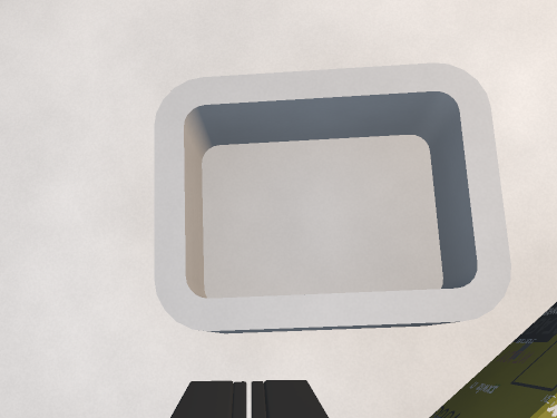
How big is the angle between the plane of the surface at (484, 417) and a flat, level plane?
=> around 90 deg
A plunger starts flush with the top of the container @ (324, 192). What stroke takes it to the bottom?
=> around 1.4 inches
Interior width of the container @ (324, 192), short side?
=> around 2.1 inches
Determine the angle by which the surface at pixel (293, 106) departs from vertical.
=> around 0 deg
